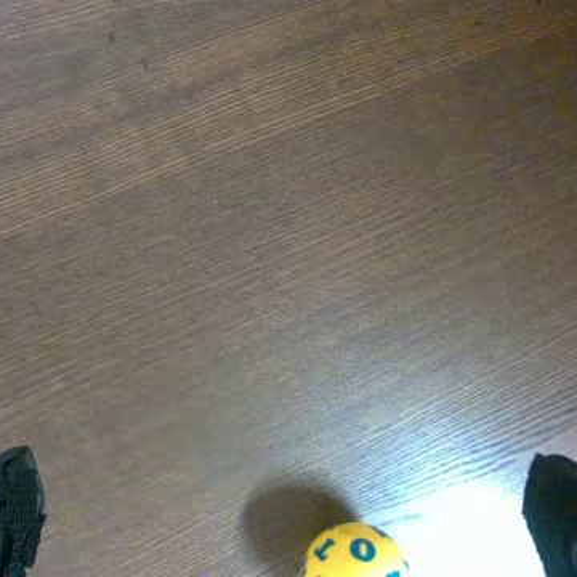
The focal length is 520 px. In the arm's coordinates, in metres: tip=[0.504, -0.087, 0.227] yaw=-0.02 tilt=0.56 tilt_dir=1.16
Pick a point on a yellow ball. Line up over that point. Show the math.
Yellow ball: pixel (353, 552)
Spot straight below the gripper: (204, 373)
Error right in the picture ~ 0.079 m
Error up in the picture ~ -0.093 m
Picture right, in the arm's axes = (cos(yaw), sin(yaw)) = (cos(-0.02), sin(-0.02)) = (1.000, -0.020)
Picture up, in the arm's axes = (-sin(yaw), cos(yaw)) = (0.020, 1.000)
Move = error right * picture right + error up * picture up = 0.079 * (1.000, -0.020) + (-0.093) * (0.020, 1.000) = (0.077, -0.095) m
Goal = tip + move = (0.504, -0.087) + (0.077, -0.095) = (0.581, -0.182) m
Distance to move = sqrt(0.077**2 + (-0.095)**2) = 0.122 m
Lined up before moving (within 0.02 m)? 0.122 >= 0.02, so no
